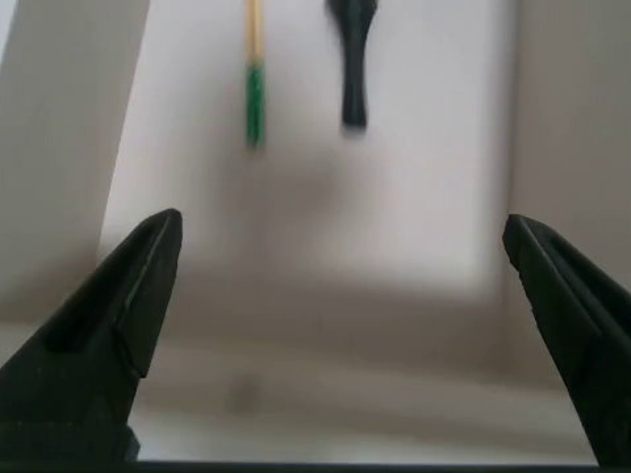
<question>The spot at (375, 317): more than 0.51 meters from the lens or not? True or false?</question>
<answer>False</answer>
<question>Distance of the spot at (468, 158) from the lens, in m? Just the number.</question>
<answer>0.371</answer>
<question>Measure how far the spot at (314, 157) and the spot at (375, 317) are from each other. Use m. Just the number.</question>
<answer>0.144</answer>
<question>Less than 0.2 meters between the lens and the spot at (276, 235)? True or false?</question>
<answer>False</answer>
